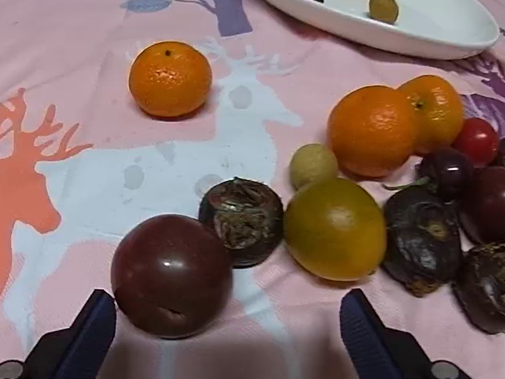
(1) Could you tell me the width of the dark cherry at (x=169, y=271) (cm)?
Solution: 3.9 cm
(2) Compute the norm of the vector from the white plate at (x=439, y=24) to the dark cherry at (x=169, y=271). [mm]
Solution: 351 mm
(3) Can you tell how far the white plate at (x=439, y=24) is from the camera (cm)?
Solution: 29.9 cm
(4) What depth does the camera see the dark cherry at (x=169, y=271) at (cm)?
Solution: 11.1 cm
